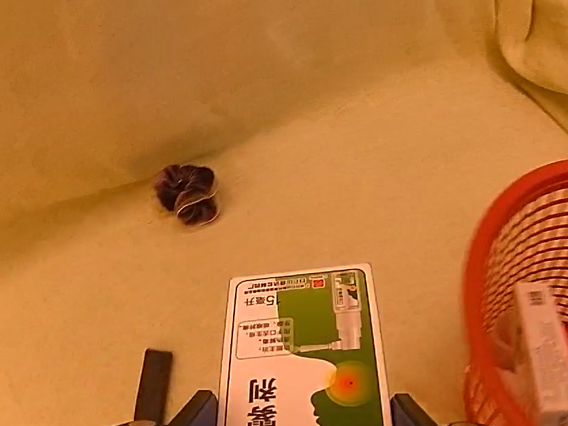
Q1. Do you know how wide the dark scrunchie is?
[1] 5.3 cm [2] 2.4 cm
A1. 1

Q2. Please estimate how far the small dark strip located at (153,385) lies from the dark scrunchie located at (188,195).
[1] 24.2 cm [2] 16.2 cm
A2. 2

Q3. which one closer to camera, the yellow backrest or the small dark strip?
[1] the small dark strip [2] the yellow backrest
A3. 2

